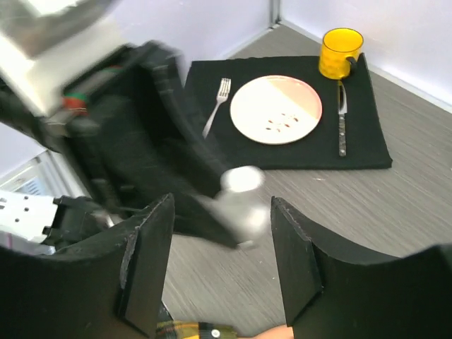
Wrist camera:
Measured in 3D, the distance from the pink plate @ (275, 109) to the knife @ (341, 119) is 5.8 inches.
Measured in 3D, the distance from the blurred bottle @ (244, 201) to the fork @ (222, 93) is 22.5 inches.
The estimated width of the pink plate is 8.3 inches.
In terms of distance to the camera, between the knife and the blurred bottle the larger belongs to the knife.
